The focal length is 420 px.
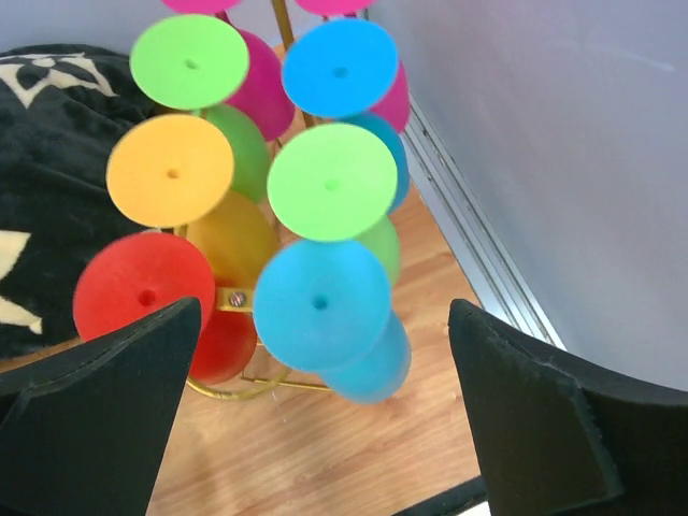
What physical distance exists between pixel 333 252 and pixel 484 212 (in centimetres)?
43.9

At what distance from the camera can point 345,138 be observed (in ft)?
0.819

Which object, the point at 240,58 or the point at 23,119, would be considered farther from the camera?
the point at 23,119

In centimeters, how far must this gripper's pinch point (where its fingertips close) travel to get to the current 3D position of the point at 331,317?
7.1

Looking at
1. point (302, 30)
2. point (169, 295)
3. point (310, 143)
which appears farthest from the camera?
point (302, 30)

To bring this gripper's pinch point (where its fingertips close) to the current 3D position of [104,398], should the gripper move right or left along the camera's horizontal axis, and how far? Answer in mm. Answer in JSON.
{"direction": "left", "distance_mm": 45}

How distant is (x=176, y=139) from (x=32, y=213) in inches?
10.01

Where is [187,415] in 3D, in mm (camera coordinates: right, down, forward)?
(-201, 210, 544)

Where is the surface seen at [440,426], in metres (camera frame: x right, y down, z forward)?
(0.120, 0.207, 0.504)

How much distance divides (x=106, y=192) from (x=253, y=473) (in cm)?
37.1

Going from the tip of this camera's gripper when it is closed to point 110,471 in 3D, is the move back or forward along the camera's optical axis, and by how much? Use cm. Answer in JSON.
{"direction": "back", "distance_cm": 5.7}

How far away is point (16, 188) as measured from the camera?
0.403 meters

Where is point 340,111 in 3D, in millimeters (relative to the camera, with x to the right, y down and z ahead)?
(0, -89, 258)

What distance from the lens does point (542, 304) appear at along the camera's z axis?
0.568 m

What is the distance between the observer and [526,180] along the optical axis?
0.474 meters

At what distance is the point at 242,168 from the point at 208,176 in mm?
100

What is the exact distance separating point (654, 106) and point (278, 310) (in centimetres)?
27.5

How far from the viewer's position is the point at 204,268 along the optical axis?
23.4 centimetres

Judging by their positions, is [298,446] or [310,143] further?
[298,446]

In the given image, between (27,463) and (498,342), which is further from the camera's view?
(498,342)

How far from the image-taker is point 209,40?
0.279 metres

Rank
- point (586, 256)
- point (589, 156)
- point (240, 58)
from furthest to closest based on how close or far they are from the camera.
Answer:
point (586, 256), point (589, 156), point (240, 58)

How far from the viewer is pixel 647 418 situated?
0.054m

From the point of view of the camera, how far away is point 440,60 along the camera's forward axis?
1.792 ft

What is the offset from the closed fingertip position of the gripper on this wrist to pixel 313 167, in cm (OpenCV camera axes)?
(-1.0, -7.1, 9.7)

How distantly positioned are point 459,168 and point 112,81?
0.497 m

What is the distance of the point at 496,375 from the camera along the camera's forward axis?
0.106 m
